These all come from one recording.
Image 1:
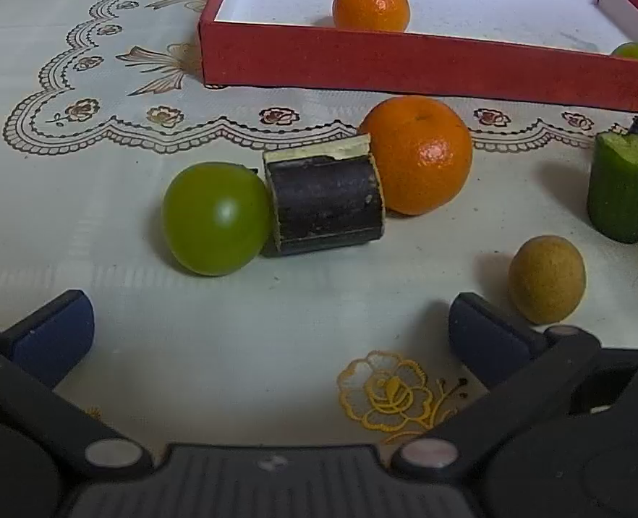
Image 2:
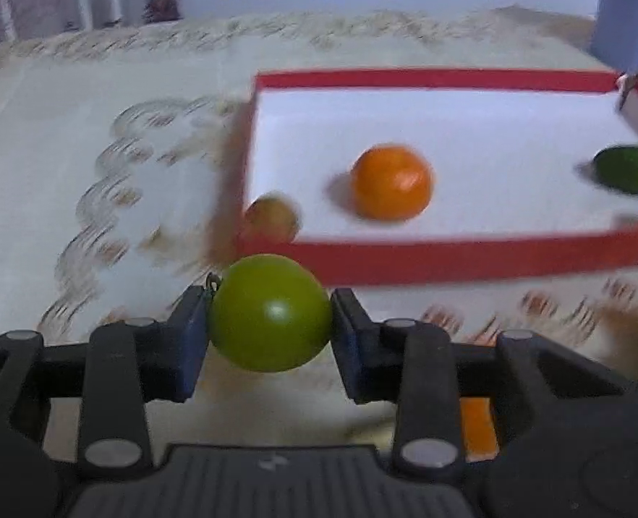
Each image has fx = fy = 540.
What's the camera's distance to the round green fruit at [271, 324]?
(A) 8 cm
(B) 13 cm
B
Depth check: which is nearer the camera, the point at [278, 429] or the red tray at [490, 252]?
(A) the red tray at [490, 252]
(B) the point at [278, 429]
B
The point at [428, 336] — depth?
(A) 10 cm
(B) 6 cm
A
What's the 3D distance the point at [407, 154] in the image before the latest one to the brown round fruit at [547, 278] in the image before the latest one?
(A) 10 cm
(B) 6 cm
B
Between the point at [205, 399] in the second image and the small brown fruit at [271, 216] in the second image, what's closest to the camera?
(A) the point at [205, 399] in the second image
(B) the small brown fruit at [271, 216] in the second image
A
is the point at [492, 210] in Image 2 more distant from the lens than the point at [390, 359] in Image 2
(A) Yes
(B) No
A
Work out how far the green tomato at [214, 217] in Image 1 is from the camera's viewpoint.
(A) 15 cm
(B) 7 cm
A
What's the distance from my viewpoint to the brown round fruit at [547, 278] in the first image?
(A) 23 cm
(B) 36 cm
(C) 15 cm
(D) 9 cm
C
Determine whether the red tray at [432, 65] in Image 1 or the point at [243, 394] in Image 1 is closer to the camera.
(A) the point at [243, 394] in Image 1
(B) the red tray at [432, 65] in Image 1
A
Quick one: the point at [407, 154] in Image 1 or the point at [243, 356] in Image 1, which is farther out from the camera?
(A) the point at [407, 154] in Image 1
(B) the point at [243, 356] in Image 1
A
